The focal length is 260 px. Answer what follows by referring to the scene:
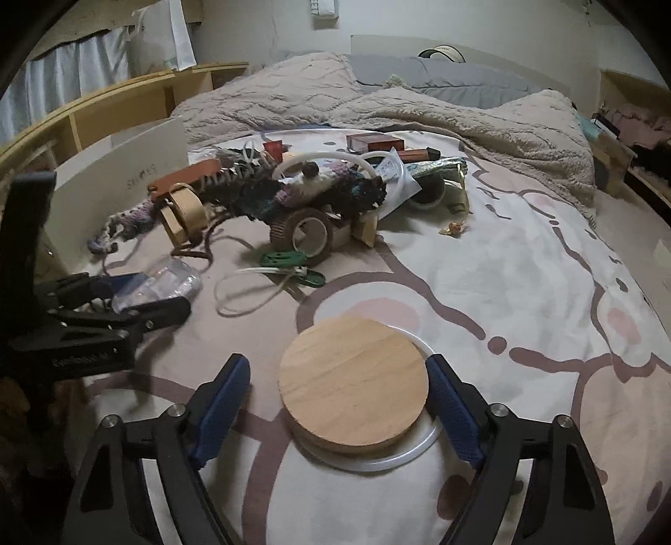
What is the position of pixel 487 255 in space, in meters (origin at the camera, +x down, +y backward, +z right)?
(-0.028, -0.189, 0.125)

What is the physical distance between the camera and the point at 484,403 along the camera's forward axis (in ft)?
0.247

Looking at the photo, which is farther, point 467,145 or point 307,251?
point 467,145

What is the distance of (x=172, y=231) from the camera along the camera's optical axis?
228 millimetres

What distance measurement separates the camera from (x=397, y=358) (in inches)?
4.31

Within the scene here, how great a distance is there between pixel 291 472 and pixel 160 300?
12.8 centimetres

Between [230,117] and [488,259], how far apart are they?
2.277 feet

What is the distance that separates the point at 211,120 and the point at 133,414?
695mm

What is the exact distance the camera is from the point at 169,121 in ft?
0.953

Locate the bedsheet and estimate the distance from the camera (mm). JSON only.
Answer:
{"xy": [482, 268], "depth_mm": 179}

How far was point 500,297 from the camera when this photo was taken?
0.515ft

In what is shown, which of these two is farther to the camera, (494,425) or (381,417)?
(381,417)

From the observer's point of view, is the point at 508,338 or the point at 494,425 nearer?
the point at 494,425

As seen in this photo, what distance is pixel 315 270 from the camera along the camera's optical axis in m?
0.188

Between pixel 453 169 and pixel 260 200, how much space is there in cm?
17.3

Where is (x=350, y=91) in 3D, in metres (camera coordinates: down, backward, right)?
(-0.631, -0.651, 0.042)

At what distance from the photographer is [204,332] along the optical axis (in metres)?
0.147

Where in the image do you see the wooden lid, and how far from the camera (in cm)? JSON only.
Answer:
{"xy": [352, 385], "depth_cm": 10.1}
